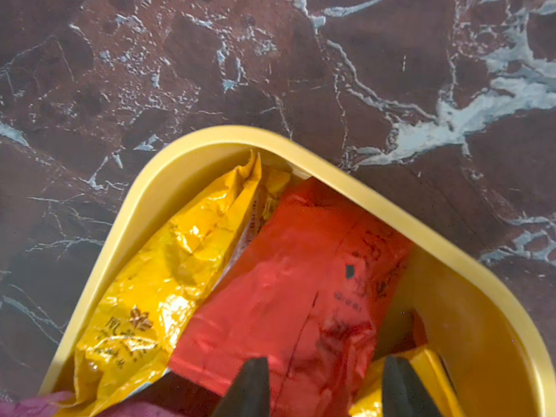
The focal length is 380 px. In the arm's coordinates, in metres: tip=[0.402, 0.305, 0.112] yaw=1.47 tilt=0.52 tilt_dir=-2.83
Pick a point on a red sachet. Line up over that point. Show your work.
Red sachet: at (297, 305)
Going straight down, the gripper lands at: (333, 355)
Gap right in the image: about -0.012 m
Gap up in the image: about 0.011 m
Image right, in the arm's axes = (cos(yaw), sin(yaw)) = (cos(1.47), sin(1.47)) = (0.101, 0.995)
Image up, in the arm's axes = (-sin(yaw), cos(yaw)) = (-0.995, 0.101)
Move = gap right * image right + gap up * image up = -0.012 * (0.101, 0.995) + 0.011 * (-0.995, 0.101) = (-0.012, -0.011) m
Goal = tip + move = (0.402, 0.305) + (-0.012, -0.011) = (0.390, 0.294) m
Distance to move = sqrt((-0.012)^2 + (-0.011)^2) = 0.016 m
Already lined up (within 0.02 m)? 0.016 < 0.02, so yes
